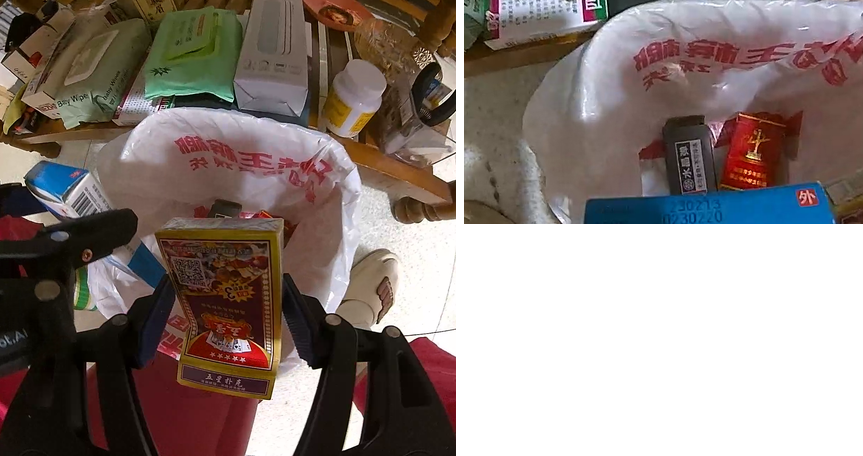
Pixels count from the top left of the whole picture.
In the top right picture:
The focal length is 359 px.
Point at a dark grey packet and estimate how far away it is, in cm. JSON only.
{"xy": [687, 157], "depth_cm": 37.3}
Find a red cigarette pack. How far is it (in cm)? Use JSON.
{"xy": [754, 154], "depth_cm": 38.3}
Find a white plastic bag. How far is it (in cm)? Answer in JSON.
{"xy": [603, 78], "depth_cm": 19.3}
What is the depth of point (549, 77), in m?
0.176
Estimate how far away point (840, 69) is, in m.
0.267
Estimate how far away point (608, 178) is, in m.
0.193
